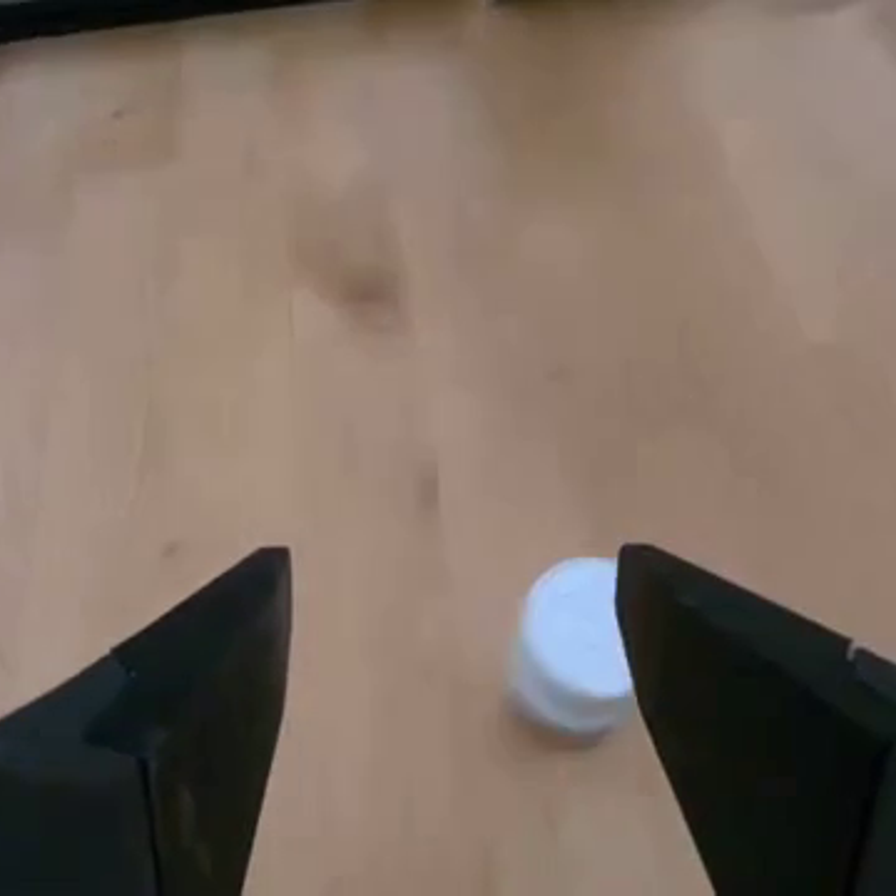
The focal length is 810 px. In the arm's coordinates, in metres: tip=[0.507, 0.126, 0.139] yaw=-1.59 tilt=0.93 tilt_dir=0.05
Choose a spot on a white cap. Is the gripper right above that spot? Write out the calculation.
White cap: at (573, 645)
Going straight down, the gripper lands at: (481, 780)
Error right in the picture ≈ 0.022 m
Error up in the picture ≈ 0.015 m
Picture right, in the arm's axes = (cos(yaw), sin(yaw)) = (cos(-1.59), sin(-1.59)) = (-0.019, -1.000)
Picture up, in the arm's axes = (-sin(yaw), cos(yaw)) = (1.000, -0.019)
Move = error right × picture right + error up × picture up = 0.022 × (-0.019, -1.000) + 0.015 × (1.000, -0.019) = (0.015, -0.022) m
Target = tip + move = (0.507, 0.126) + (0.015, -0.022) = (0.522, 0.104) m
Length of the move = √(0.015² + (-0.022)²) = 0.027 m
Lined up (within 0.02 m)? 0.027 ≥ 0.02, so no
